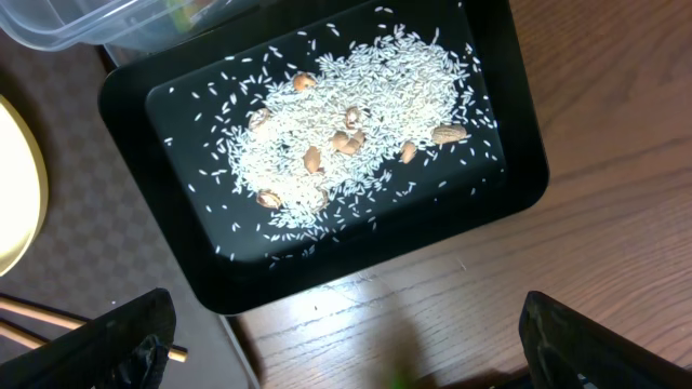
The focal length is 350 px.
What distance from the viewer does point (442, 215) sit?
0.948 feet

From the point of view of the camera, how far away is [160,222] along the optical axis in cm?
24.7

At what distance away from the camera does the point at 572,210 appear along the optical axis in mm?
301

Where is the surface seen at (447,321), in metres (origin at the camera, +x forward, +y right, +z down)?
(0.320, 0.096, 0.118)

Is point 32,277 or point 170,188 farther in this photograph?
point 32,277

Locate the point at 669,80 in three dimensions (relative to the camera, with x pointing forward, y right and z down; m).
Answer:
(0.279, 0.263, -0.090)

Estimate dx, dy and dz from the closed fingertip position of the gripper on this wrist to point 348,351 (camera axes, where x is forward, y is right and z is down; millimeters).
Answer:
(228, 6, 112)

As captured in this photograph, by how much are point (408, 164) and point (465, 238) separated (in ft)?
0.276

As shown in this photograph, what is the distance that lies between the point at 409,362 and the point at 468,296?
0.084m

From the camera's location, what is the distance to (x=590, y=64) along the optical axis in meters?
0.274

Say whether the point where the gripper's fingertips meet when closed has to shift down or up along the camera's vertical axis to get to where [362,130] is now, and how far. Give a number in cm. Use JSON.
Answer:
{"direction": "up", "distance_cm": 8.3}

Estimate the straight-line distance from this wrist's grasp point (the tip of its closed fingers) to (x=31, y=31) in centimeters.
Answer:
19.0

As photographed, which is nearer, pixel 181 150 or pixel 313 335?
pixel 181 150

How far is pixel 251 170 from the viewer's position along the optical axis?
0.275 meters

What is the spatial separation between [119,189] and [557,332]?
0.302 metres

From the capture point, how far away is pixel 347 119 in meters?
0.267

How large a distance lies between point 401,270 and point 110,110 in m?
0.251

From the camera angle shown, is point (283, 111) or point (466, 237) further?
point (466, 237)

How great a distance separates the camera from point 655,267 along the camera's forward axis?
31.7cm

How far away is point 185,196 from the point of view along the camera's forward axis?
279 millimetres

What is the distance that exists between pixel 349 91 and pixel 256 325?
0.217 m

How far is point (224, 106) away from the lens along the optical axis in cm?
26.6

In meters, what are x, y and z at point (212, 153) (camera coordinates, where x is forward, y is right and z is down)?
(0.274, -0.102, -0.030)

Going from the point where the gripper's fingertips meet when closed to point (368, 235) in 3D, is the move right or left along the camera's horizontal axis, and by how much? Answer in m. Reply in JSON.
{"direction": "right", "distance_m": 0.021}

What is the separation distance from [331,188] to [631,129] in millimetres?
253
